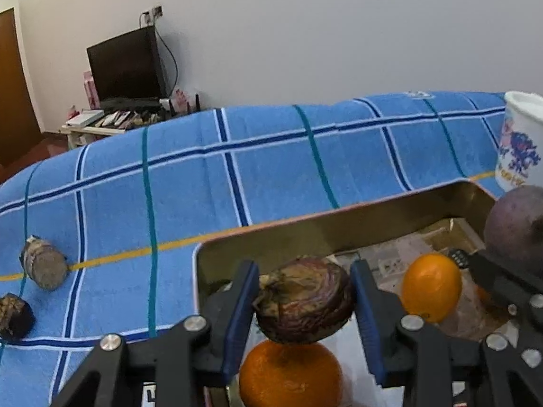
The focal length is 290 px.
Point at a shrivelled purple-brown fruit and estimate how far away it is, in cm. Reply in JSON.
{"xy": [305, 308], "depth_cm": 9.5}
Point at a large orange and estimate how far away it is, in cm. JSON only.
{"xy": [291, 386], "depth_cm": 9.5}
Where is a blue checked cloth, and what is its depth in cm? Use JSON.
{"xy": [122, 194], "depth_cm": 22.6}
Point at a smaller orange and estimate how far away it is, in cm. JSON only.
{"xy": [431, 287], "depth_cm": 14.3}
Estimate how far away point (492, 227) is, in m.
0.115
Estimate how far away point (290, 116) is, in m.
0.274
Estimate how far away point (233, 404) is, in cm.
11.9
